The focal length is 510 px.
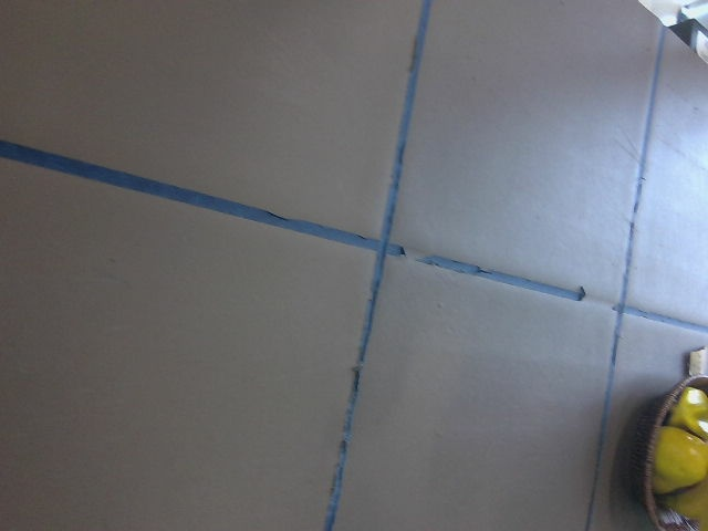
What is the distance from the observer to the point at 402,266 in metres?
0.464

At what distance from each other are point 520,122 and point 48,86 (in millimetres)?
435

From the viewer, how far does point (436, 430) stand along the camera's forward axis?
0.493 m

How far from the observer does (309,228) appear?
41.1 centimetres

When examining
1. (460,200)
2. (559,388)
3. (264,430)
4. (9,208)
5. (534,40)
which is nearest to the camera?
(9,208)

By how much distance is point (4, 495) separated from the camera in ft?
0.993

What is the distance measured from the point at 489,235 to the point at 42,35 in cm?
40.6

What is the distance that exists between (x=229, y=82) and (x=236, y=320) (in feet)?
0.567

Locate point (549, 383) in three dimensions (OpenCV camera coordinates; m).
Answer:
(0.222, 0.131, 0.588)

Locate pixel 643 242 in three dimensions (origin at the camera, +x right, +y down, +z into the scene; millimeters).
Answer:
(389, -35, 692)

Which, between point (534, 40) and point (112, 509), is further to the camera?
point (534, 40)

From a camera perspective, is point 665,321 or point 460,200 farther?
point 665,321

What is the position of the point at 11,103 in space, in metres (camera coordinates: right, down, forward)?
(-0.201, -0.097, 0.300)

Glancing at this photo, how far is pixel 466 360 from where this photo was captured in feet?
1.679

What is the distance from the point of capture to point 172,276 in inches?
13.90

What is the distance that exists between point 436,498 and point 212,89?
0.413m

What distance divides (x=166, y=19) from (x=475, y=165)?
0.304 m

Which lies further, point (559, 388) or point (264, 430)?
point (559, 388)

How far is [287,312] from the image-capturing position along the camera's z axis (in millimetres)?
402

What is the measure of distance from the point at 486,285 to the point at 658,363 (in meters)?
0.376

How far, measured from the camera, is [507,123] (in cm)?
53.7

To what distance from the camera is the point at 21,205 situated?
0.997 ft

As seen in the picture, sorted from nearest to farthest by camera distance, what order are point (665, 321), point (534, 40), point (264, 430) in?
point (264, 430), point (534, 40), point (665, 321)
